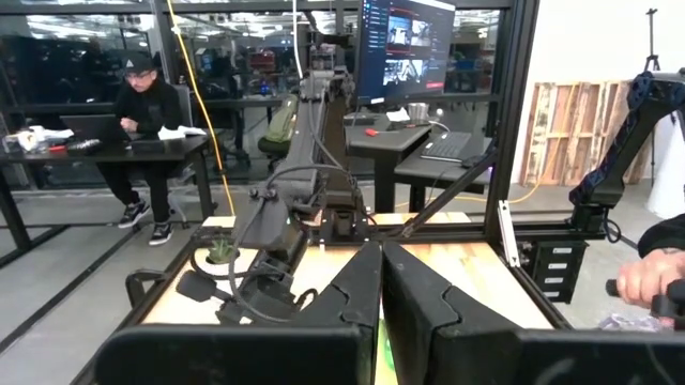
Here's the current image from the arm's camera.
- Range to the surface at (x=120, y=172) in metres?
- Close to 2.50 metres.
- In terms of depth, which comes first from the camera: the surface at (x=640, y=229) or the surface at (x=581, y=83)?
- The surface at (x=640, y=229), it seems.
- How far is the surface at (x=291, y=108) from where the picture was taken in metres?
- Around 2.95 metres.
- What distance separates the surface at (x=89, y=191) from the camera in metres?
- Maybe 3.35 metres.
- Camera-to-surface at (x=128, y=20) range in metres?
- Approximately 3.11 metres.
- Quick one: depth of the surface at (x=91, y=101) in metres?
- The depth is 3.27 metres.
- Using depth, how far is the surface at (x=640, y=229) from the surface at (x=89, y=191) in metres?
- ~4.80 metres
